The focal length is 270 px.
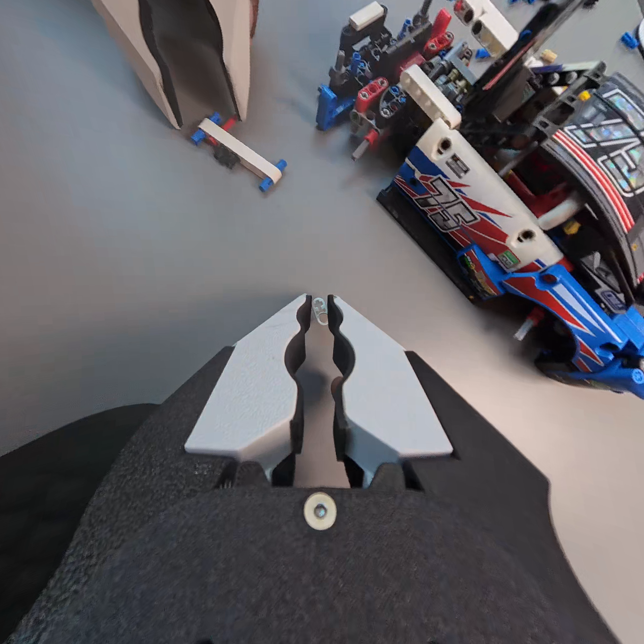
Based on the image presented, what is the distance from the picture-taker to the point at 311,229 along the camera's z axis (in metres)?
0.171

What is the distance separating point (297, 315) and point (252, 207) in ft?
0.300

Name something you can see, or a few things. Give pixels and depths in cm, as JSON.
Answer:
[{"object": "grey table", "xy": [139, 244], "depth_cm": 15.2}, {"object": "race car", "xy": [505, 195], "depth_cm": 14.0}]

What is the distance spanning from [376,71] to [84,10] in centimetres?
18.3

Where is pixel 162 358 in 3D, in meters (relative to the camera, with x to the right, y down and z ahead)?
(-0.086, 0.020, 0.146)

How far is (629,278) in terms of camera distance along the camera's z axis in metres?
0.130

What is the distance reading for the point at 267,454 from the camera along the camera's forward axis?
68mm

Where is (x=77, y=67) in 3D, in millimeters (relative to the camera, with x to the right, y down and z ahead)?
(-144, -151, 160)

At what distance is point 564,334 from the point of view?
17.8 centimetres

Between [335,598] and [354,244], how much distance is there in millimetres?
163

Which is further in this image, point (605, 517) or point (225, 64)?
point (605, 517)

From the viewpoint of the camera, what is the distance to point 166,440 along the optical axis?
65 mm

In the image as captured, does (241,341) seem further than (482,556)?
Yes

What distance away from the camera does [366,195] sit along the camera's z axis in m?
0.181

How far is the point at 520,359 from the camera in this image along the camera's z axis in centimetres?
18.2

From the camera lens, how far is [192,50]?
6.85 inches

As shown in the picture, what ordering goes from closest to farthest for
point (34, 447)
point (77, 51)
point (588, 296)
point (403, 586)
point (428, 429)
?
point (403, 586), point (428, 429), point (34, 447), point (588, 296), point (77, 51)

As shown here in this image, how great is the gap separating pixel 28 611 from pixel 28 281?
0.143 metres
